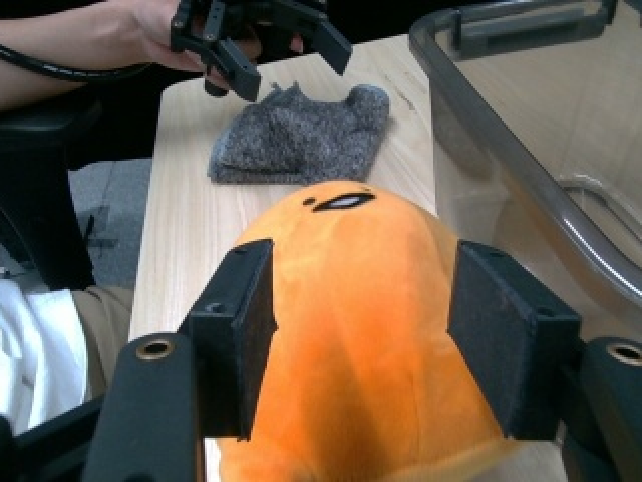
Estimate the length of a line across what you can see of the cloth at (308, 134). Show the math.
Actual size: about 13.8 cm
Edges: (223, 134), (382, 134)
Size in the image = 382 - 223 = 159 px
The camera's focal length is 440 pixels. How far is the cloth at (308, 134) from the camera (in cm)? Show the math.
Depth = focal length * actual size / size in the image = 440 * 13.8 / 159 = 38.2 cm
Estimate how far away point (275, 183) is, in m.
0.375
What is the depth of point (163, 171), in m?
0.414
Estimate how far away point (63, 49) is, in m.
0.395
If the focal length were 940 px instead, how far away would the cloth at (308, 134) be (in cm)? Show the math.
Depth = focal length * actual size / size in the image = 940 * 13.8 / 159 = 81.6 cm
